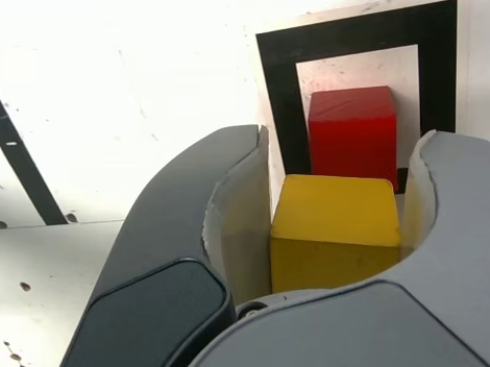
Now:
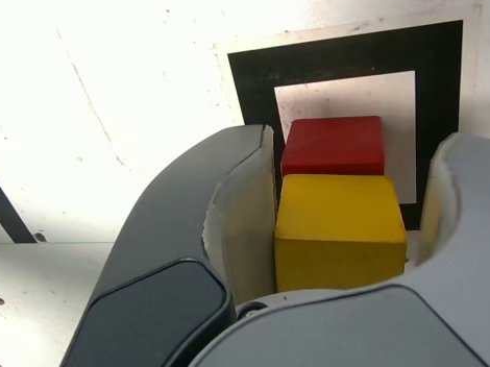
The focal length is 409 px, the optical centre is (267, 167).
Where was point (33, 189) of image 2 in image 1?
[69, 169]
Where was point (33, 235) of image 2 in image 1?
[65, 215]
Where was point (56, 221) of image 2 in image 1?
[89, 200]
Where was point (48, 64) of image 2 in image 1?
[93, 48]
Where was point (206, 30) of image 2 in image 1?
[238, 14]
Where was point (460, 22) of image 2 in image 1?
[455, 1]
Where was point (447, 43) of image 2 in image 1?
[444, 19]
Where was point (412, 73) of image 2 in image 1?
[415, 47]
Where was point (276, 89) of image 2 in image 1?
[298, 64]
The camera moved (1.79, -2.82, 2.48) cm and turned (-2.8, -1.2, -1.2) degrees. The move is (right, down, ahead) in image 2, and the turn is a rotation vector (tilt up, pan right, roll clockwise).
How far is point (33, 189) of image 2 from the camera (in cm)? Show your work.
Match in image 1: (69, 169)
Lens distortion: small
Without the rotation = (69, 169) rotated by (2.8, 1.2, 1.2) degrees = (79, 145)
Shift in x = 79 - 33 = 46 px
Pixels from centre = 79 - 267 = -188 px
Depth = (focal length * move right - pixels from centre * move ahead) / shift = (409 * 1.79 - (-188) * 2.48) / 46 = (732.11 - (-466.24)) / 46 = 1198.35 / 46 = 26.1 cm
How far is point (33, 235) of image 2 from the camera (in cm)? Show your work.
Match in image 1: (65, 215)
Lens distortion: small
Without the rotation = (65, 215) rotated by (2.8, 1.2, 1.2) degrees = (76, 190)
Shift in y = 190 - 235 = -45 px
Pixels from centre = 190 - 167 = 23 px
Depth = (focal length * move down - pixels from centre * move ahead) / shift = (409 * (-2.82) - 23 * 2.48) / (-45) = (-1153.38 - 57.04) / (-45) = -1210.42 / (-45) = 26.9 cm
